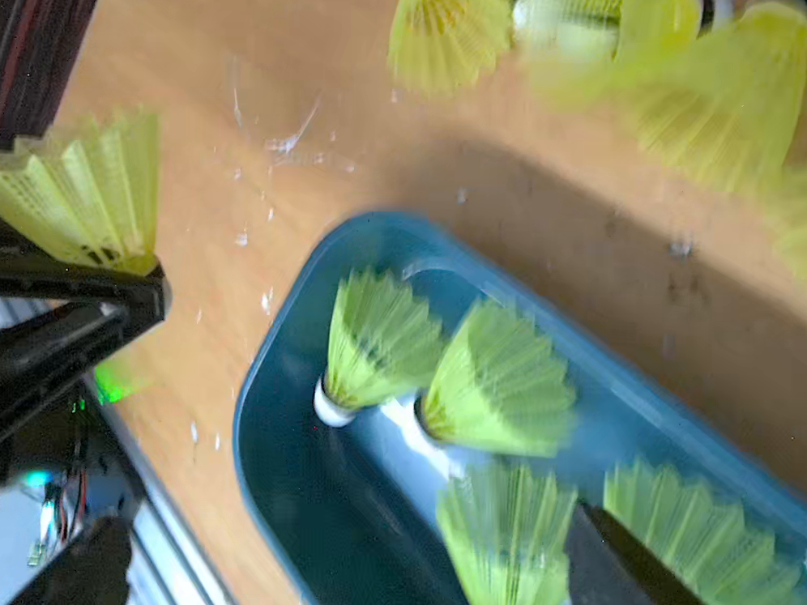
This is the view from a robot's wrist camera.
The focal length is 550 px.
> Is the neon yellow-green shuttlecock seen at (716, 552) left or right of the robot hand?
Right.
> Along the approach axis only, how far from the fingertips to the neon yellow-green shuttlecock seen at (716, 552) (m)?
0.065m.
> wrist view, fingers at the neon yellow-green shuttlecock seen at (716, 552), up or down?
Down.
